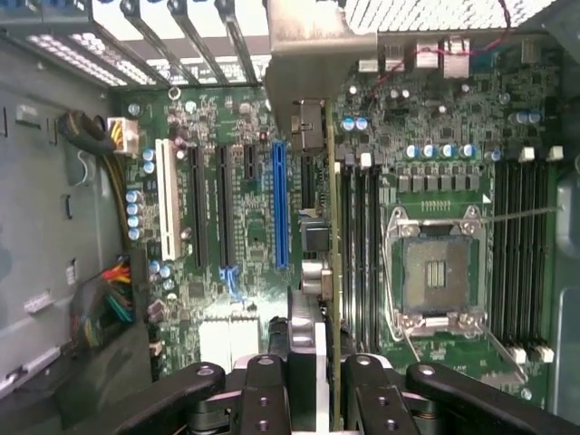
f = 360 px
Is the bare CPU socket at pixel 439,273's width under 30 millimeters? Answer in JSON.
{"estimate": false}

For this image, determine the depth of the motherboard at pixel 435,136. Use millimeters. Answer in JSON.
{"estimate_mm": 260}

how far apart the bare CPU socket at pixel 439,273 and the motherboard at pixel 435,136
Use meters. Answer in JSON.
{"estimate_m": 0.102}

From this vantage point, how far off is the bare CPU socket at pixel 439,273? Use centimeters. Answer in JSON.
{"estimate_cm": 26.9}

